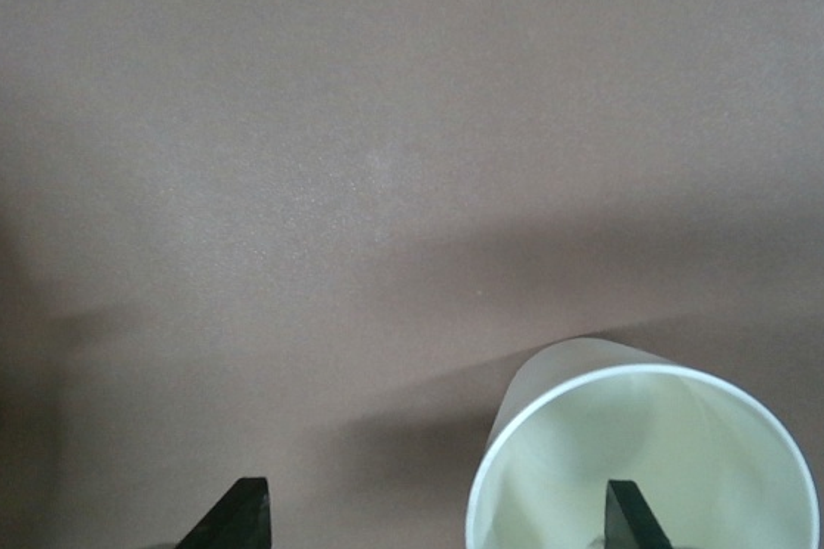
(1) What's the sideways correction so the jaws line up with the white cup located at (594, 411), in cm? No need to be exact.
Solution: right: 5 centimeters
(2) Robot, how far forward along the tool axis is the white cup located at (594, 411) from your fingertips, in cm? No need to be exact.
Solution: 4 centimeters
